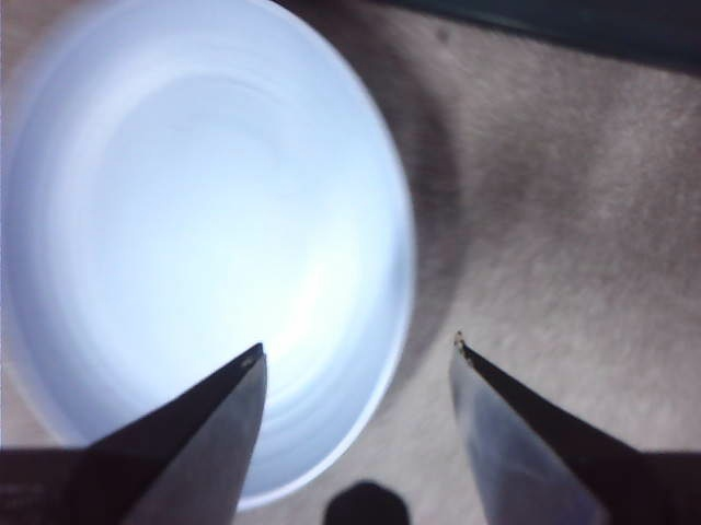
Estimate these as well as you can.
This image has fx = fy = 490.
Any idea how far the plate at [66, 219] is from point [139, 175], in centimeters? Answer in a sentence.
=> Taking depth into account, the plate at [66, 219] and point [139, 175] are 4.4 cm apart.
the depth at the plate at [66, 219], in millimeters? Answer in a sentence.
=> The plate at [66, 219] has a depth from the camera of 230 mm.
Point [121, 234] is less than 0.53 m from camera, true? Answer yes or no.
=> yes
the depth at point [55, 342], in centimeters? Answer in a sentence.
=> The z-distance from the camera to point [55, 342] is 23.2 cm.
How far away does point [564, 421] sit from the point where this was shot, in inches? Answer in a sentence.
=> Looking through the camera, point [564, 421] is about 3.5 in away.
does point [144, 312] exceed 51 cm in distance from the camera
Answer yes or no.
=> no
